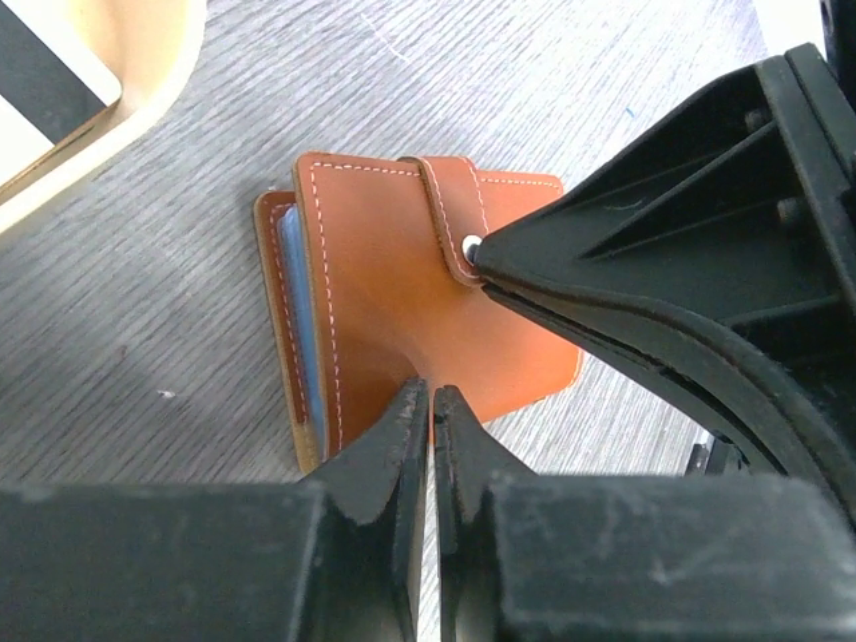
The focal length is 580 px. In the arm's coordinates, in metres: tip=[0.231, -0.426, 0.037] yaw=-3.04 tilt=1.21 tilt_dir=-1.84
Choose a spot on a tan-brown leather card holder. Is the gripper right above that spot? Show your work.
Tan-brown leather card holder: pixel (407, 317)
Spot straight below the gripper: (427, 393)
Error right in the image ≈ -0.007 m
Error up in the image ≈ 0.019 m
Image right, in the arm's axes = (cos(yaw), sin(yaw)) = (cos(-3.04), sin(-3.04)) = (-0.995, -0.101)
Image up, in the arm's axes = (-sin(yaw), cos(yaw)) = (0.101, -0.995)
Move = error right · image right + error up · image up = -0.007 · (-0.995, -0.101) + 0.019 · (0.101, -0.995) = (0.009, -0.018) m
New position = tip + move = (0.231, -0.426) + (0.009, -0.018) = (0.240, -0.444) m
Distance to move = √(0.009² + (-0.018)²) = 0.02012 m
Lined up (within 0.02 m)? 0.02012 ≥ 0.02, so no
